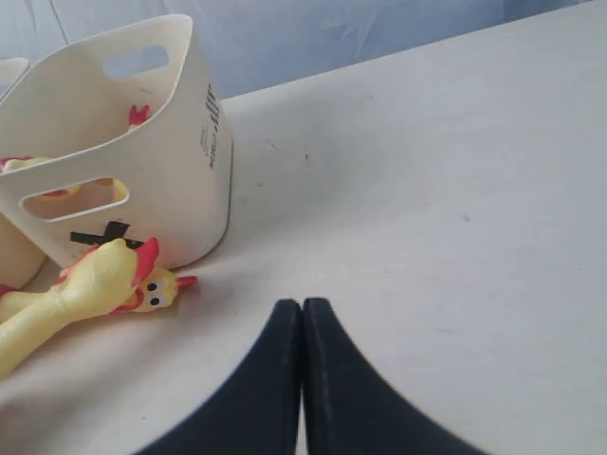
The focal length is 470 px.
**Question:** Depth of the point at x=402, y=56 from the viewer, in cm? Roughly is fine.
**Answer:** 60 centimetres

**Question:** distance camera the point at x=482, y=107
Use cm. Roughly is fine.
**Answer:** 48 centimetres

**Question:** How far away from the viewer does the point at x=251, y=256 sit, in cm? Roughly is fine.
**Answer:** 41 centimetres

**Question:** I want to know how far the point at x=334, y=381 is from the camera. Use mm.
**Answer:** 78 millimetres

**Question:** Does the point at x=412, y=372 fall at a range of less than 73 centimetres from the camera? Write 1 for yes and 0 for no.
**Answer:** 1

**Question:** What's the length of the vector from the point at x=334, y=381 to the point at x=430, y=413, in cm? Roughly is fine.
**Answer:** 23 centimetres

